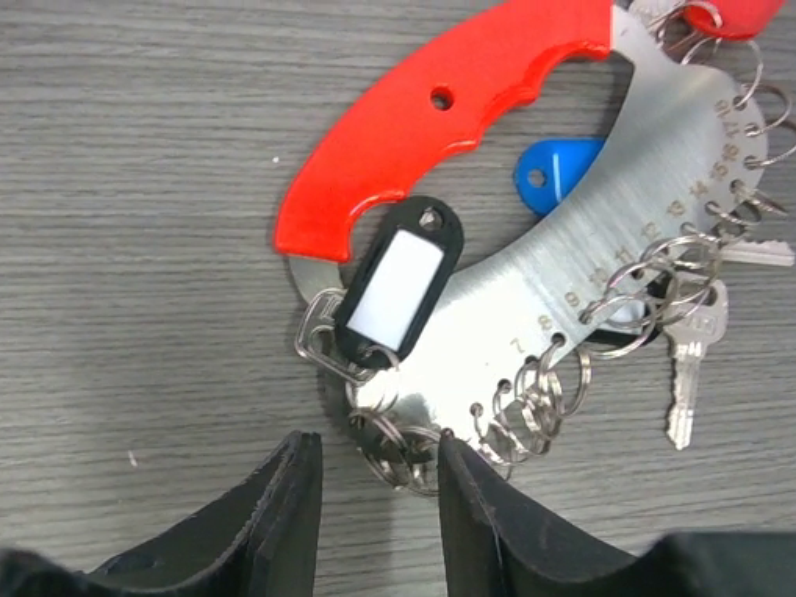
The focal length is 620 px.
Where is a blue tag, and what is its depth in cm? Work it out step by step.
Pixel: (552, 168)
Endpoints: (524, 202), (573, 139)
Span in the image = sqrt((573 - 524)^2 + (202 - 139)^2) = 80 px
True span: about 2.3 cm
Depth = focal length * true span / span in the image = 620 * 2.3 / 80 = 17.8 cm
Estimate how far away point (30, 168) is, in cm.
14.7
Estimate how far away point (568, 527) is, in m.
0.091
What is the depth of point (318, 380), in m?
0.162
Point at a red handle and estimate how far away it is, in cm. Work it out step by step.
Pixel: (430, 110)
Endpoints: (397, 65), (464, 150)
Span in the image = sqrt((464 - 397)^2 + (150 - 65)^2) = 108 px
True span: about 2.8 cm
Depth = focal length * true span / span in the image = 620 * 2.8 / 108 = 16.1 cm
